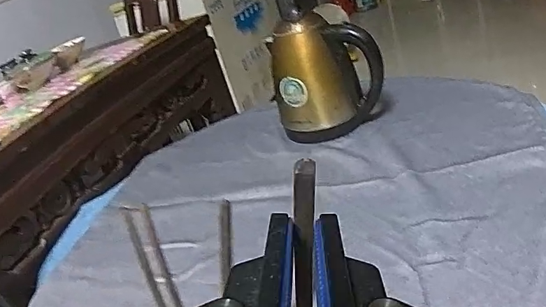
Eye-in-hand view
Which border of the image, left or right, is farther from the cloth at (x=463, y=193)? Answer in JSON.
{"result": "left"}
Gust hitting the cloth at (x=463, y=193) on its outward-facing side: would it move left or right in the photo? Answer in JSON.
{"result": "left"}
